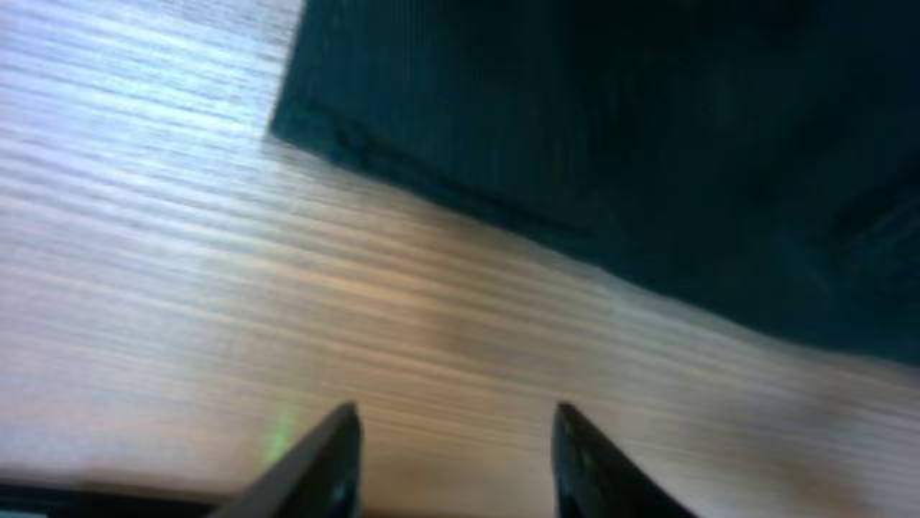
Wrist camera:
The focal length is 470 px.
1. What translation, sideways and vertical only, points the jaws at the black garment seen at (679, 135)? In cm, please.
3.9 right, then 5.6 up
